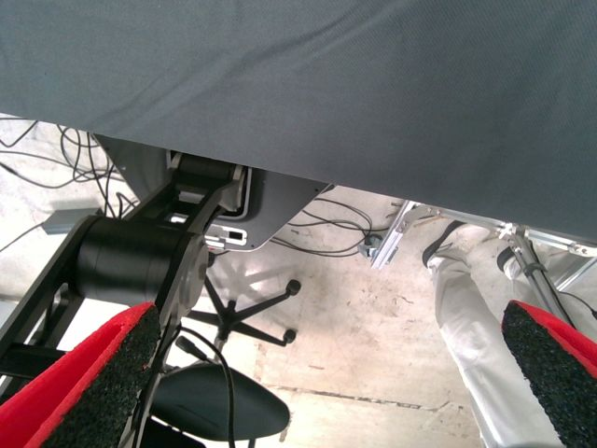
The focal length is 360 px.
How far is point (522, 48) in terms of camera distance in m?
0.161

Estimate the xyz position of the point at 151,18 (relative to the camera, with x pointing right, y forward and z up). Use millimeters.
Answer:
(-70, 165, 99)

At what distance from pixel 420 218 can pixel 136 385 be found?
1321 mm

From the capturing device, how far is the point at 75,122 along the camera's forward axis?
20.2 centimetres

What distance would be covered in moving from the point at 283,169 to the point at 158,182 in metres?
0.825

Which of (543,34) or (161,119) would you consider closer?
(543,34)

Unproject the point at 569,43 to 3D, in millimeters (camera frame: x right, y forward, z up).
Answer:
(120, 159, 84)

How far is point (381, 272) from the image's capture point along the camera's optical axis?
1.573 meters

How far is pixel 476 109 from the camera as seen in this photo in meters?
0.181

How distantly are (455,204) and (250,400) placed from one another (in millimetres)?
1205

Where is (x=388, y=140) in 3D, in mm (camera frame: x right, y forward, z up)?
(48, 196, 49)

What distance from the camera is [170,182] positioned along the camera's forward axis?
0.778 m

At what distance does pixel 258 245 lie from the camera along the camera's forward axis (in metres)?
1.040

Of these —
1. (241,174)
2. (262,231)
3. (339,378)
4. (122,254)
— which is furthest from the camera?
(339,378)

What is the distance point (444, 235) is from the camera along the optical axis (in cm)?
139.0

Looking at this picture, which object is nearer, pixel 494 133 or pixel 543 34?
pixel 543 34

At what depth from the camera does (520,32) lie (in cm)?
15.7

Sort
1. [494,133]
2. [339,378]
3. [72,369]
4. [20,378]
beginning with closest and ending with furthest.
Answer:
[72,369], [494,133], [20,378], [339,378]

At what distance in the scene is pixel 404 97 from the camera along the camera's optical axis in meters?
0.180

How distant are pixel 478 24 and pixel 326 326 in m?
1.804

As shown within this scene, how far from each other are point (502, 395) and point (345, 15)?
88.7 centimetres

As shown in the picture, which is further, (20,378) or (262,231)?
(262,231)

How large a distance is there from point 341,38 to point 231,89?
60 mm
